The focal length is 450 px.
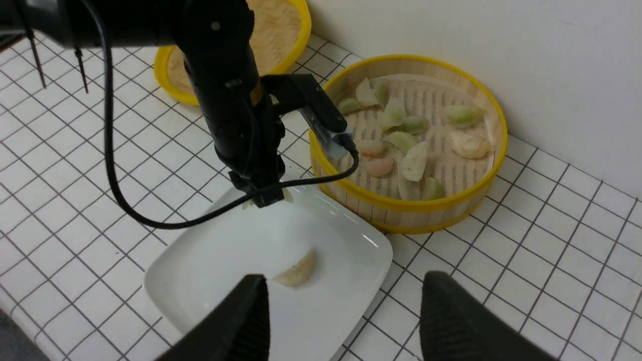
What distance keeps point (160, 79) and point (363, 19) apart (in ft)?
1.090

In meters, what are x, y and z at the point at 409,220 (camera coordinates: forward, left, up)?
(0.569, -0.098, -0.040)

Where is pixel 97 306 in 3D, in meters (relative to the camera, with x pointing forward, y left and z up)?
(0.548, 0.280, -0.141)

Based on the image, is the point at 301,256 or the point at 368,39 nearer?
the point at 301,256

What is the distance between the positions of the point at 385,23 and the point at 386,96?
0.366 ft

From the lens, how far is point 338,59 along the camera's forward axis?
76.8 centimetres

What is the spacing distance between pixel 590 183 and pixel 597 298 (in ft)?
0.560

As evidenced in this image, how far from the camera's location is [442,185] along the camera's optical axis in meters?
0.597

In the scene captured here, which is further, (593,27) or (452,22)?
(452,22)

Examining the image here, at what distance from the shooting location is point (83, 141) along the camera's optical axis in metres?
0.678

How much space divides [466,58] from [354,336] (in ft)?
1.334

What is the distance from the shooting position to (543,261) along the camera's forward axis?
578mm

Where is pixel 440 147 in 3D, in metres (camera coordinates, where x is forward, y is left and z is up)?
(0.629, -0.151, 0.058)

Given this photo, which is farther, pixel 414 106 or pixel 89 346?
pixel 414 106

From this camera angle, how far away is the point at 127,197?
62.7 centimetres

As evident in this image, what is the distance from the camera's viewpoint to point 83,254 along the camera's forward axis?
1.915 ft

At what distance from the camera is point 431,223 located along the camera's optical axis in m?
0.578

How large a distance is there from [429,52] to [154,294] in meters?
0.501

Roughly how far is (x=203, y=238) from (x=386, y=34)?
407mm

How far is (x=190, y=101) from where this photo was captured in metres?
0.676

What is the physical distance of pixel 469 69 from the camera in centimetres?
65.3
